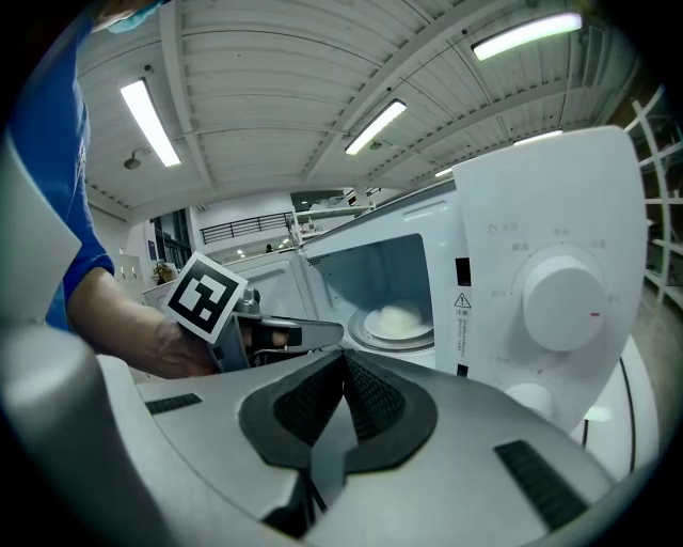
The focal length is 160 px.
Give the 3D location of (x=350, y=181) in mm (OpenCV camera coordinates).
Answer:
(127, -2257, 3696)

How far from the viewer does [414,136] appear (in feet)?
7.830

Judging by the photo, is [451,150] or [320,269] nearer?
[320,269]

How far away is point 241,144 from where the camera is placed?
5.734 ft

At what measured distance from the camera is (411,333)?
0.231m

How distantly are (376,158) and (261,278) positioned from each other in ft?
12.580

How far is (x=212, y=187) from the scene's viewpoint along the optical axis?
2.262 metres

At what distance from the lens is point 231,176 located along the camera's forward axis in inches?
93.36

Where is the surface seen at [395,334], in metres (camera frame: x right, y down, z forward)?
(0.080, 0.101, 0.243)

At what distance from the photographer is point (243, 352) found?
0.119 m

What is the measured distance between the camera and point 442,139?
7.704 feet

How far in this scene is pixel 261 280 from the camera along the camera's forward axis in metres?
0.311

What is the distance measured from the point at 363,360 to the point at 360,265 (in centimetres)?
37.2

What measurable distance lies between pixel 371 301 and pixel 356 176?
416.1 cm

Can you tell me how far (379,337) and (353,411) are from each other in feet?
0.558

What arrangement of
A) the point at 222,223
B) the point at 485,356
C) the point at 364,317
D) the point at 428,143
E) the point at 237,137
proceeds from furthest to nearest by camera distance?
the point at 222,223 → the point at 428,143 → the point at 237,137 → the point at 364,317 → the point at 485,356

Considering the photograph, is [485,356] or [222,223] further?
[222,223]
